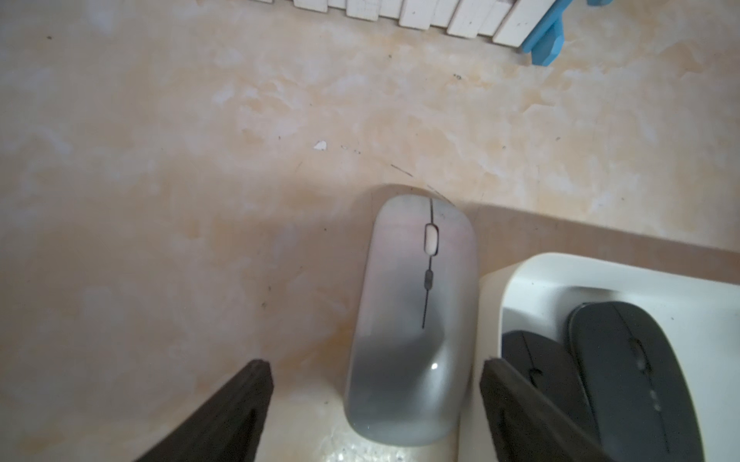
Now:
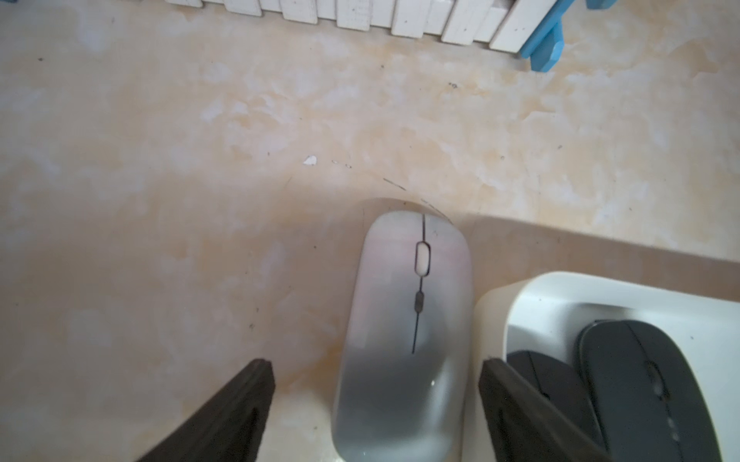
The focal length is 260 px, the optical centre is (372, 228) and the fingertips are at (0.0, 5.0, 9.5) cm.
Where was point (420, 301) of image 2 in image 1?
[430, 279]
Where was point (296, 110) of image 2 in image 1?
[306, 96]
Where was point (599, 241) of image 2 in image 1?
[593, 229]
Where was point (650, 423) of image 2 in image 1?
[634, 395]
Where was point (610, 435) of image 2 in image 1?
[597, 406]
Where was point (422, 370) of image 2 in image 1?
[429, 348]
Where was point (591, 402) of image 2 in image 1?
[580, 376]
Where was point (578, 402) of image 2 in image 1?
[568, 377]
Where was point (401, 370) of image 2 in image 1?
[408, 350]
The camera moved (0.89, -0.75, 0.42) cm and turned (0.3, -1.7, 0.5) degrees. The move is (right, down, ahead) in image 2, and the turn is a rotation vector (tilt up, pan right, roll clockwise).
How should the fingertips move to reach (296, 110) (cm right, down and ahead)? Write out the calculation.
In image 1: (306, 96)
Lens distortion: small
Corrected for the turn = (306, 96) rotated by (-0.3, 1.7, -0.5) degrees = (313, 99)
Parallax in x = 313 − 296 = 17 px
Pixels from centre = 313 − 372 = -59 px
Depth = (focal length × move right − pixels from centre × move ahead) / parallax = (260 × 0.89 − (-59) × 0.42) / 17 = (231.4 − (-24.78)) / 17 = 256.18 / 17 = 15.1 cm
Right of the camera ≈ -4.5 cm
Down from the camera ≈ -6.4 cm
From the fingertips = (right, down, depth) − fingertips = (-4.5, -6.4, 15.1) − (0.0, 5.0, 9.5) = (-4.5, -11.4, 5.6) cm
Between the fingers? no
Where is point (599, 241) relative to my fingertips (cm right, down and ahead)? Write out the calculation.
In image 1: (593, 229)
Lens distortion: small, but non-square pixels can throw off triangulation
Estimated depth ≈ 15.9 cm
Right of the camera = (x − centre x) × depth / focal length = (599 − 372) × 15.9 / 260 = 13.9 cm
Down from the camera = (y − centre y) × depth / focal length = (241 − 228) × 15.9 / 260 = 0.8 cm
From the fingertips = (right, down, depth) − fingertips = (13.9, 0.8, 15.9) − (0.0, 5.0, 9.5) = (13.9, -4.2, 6.4) cm
Between the fingers? no
